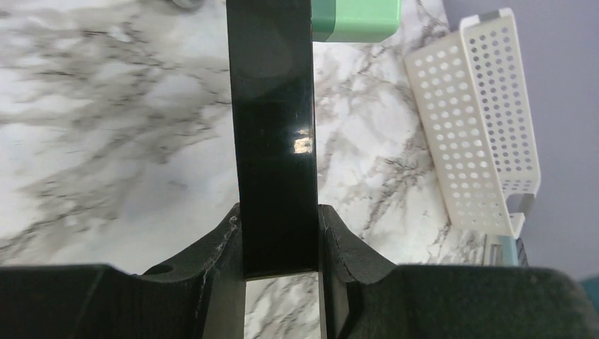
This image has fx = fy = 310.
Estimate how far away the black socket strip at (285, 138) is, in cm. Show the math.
Actual size ≈ 3.1 cm
Edge pixels: (235, 140), (314, 137)
Size in pixels = sqrt((314 - 235)^2 + (140 - 137)^2) = 79 px
Depth = focal length * actual size / size in pixels = 310 * 3.1 / 79 = 12.2 cm
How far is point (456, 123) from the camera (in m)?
0.395
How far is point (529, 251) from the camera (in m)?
0.677
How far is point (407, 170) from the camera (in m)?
0.405
